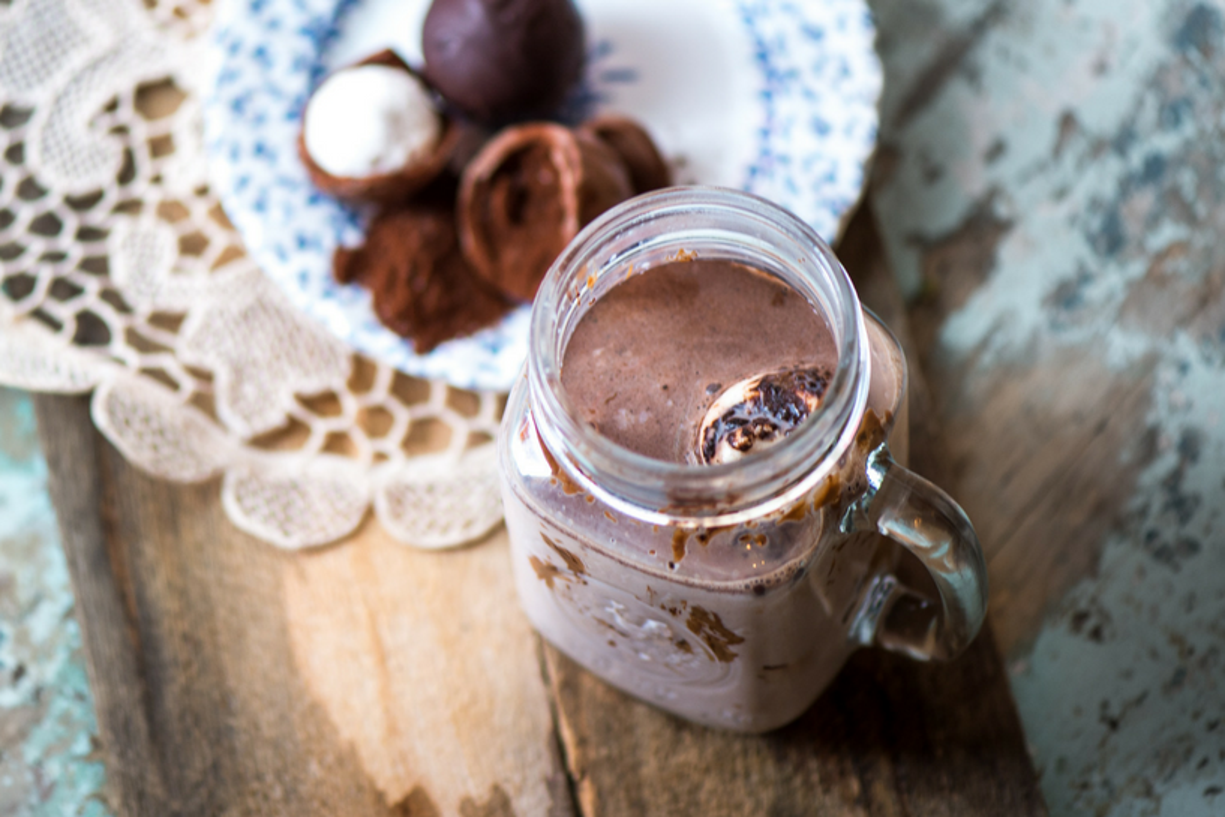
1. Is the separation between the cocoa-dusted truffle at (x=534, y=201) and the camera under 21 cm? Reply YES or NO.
NO
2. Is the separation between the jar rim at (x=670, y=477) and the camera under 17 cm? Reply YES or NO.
NO
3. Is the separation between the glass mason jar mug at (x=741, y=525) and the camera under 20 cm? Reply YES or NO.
NO
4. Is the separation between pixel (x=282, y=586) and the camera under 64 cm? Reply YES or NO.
YES
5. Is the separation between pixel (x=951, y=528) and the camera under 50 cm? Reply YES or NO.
YES
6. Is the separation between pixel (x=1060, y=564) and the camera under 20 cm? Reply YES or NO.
NO
